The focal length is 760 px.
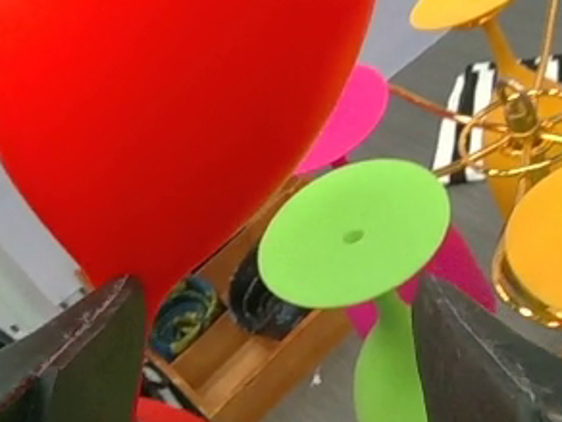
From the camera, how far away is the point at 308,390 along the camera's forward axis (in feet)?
2.27

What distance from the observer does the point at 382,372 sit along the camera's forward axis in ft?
1.06

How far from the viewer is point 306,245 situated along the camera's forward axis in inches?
11.43

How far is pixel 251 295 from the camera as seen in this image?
72.8 cm

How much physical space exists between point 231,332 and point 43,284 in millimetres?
310

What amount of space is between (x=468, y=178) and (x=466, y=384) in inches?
28.23

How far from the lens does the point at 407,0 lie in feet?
3.48

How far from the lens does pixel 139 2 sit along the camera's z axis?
0.375ft

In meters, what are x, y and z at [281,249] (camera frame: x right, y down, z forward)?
(0.001, 0.015, 0.292)

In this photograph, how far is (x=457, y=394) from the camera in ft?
0.37

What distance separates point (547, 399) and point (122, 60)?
0.08 m

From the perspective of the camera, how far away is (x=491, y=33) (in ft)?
1.35

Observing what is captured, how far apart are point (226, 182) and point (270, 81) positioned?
0.79 inches

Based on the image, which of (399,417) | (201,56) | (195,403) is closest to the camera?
(201,56)

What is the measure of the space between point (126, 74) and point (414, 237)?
0.550 ft

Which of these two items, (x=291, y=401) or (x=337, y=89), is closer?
(x=337, y=89)

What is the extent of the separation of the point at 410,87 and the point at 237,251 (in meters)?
0.34

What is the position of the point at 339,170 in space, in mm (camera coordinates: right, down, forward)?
(24, -17, 313)

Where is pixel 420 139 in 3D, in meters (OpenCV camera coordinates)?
(0.166, -0.084, 0.893)

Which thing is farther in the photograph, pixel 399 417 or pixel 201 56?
pixel 399 417

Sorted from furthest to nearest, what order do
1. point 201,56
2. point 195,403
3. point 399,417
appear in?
point 195,403, point 399,417, point 201,56

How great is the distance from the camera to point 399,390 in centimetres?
31.6

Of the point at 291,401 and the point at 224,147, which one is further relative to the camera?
the point at 291,401
